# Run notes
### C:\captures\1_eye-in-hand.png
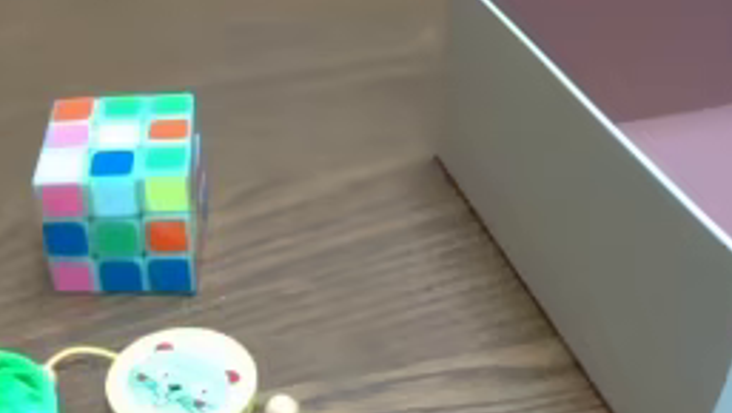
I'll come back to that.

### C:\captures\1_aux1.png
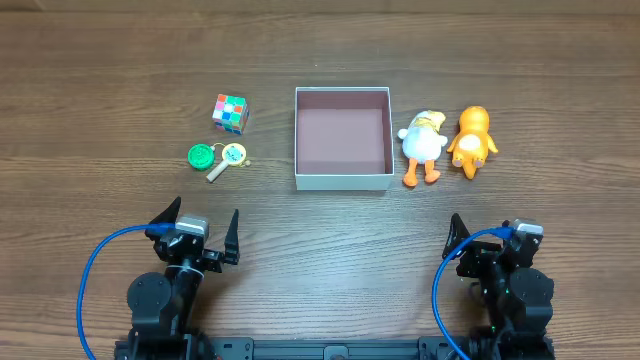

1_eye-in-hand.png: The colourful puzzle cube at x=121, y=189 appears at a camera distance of 31.8 cm.
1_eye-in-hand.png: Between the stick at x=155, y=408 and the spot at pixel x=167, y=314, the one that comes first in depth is the stick at x=155, y=408.
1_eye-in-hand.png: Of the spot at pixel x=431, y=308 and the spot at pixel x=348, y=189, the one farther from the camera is the spot at pixel x=348, y=189.
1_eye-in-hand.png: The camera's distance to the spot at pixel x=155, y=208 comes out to 32.4 cm.
